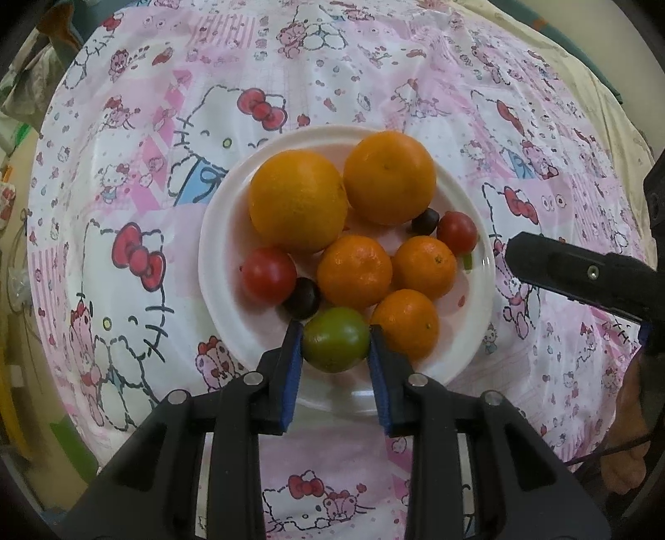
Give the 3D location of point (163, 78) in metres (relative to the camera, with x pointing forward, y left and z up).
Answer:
(0.159, 0.171, 0.189)

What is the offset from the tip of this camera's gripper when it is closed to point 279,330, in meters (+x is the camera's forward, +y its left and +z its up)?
(0.013, 0.031, -0.002)

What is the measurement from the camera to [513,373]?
0.160m

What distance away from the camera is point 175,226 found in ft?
0.460

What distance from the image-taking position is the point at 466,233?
159mm

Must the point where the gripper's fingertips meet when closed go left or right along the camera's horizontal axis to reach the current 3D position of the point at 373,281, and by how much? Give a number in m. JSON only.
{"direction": "right", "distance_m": 0.021}

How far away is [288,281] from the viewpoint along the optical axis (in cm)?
13.0

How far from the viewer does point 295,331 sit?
0.109 metres

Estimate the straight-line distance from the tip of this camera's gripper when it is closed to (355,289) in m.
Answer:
0.026

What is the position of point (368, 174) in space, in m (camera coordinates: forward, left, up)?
(0.145, -0.020, 0.055)

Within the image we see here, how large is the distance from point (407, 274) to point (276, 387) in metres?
0.103

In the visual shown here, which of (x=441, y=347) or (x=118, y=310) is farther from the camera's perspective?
(x=441, y=347)

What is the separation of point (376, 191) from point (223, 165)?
11.0 centimetres

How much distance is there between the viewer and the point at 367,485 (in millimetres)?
126

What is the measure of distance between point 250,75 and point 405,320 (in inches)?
9.94

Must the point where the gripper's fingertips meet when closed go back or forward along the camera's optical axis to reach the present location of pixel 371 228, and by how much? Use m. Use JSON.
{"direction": "forward", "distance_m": 0.047}

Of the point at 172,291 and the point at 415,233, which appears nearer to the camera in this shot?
the point at 172,291

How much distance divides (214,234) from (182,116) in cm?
12.5

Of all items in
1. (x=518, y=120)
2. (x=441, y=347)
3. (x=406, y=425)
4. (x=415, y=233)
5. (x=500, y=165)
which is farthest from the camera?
(x=518, y=120)

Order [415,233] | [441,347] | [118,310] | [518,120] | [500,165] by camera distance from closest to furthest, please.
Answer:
[118,310] → [441,347] → [415,233] → [500,165] → [518,120]

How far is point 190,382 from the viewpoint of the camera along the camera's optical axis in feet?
0.397

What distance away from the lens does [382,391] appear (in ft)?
0.252

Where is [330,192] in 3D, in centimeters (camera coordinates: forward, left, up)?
(13.2, 0.2, 4.0)

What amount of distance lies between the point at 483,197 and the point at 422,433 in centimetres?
20.3

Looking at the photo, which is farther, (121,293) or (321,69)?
(321,69)

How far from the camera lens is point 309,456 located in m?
0.128

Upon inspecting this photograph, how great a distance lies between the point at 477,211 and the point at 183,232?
210mm
